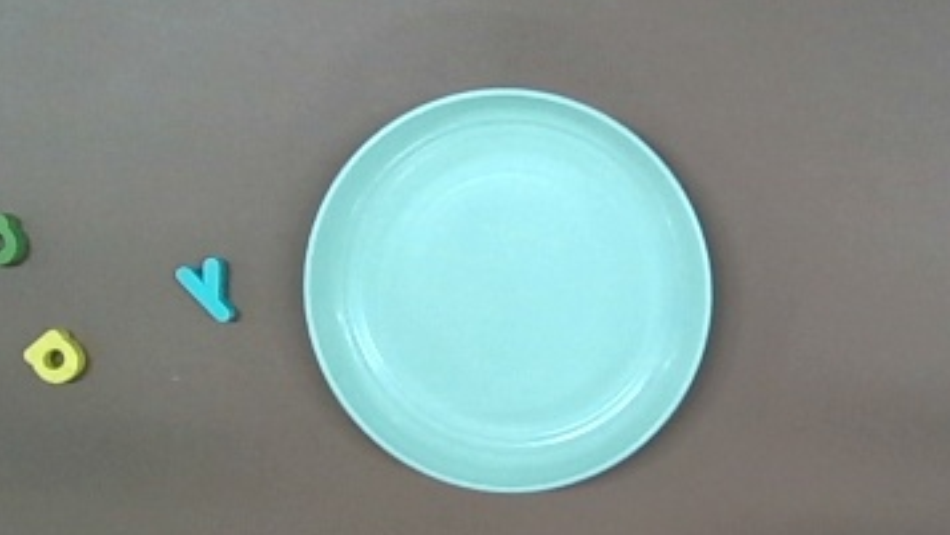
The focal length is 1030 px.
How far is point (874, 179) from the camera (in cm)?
51.4
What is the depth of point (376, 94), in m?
0.510
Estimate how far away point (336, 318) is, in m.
0.514
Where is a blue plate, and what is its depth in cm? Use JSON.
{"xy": [506, 270], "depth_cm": 51.9}
